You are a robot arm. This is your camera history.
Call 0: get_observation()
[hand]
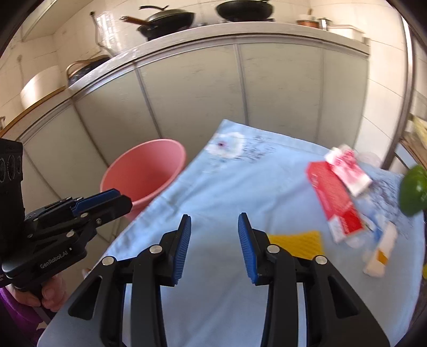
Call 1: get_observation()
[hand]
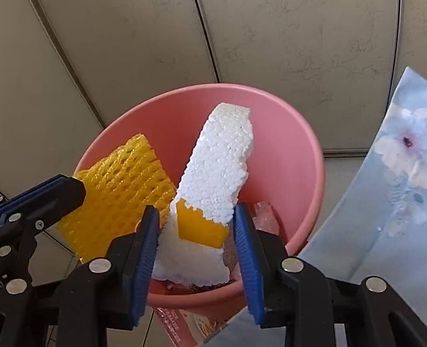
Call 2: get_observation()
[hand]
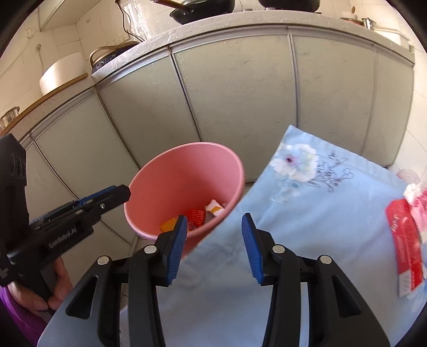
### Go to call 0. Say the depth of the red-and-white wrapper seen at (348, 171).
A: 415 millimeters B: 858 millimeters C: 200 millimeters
C

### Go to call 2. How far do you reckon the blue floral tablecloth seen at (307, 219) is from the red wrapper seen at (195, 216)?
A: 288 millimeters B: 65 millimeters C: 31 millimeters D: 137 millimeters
A

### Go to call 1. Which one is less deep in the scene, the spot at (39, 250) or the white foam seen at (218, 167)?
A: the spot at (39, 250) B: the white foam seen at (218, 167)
B

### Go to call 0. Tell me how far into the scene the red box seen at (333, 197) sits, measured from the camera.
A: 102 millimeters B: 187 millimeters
B

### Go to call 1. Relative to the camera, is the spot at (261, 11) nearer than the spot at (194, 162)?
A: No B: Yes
A

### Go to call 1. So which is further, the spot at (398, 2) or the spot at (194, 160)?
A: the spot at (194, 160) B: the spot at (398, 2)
B

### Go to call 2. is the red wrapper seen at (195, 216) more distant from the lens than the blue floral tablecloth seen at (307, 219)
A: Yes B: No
A

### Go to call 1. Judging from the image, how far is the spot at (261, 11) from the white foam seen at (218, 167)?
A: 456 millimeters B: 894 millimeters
A

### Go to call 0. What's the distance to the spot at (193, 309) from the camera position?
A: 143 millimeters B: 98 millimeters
A

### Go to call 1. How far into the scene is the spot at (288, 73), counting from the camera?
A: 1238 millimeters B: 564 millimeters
B

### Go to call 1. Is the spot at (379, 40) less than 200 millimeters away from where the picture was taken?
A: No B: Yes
A

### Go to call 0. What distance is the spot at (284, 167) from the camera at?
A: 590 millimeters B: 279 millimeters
B

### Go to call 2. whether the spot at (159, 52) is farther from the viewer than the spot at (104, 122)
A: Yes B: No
B

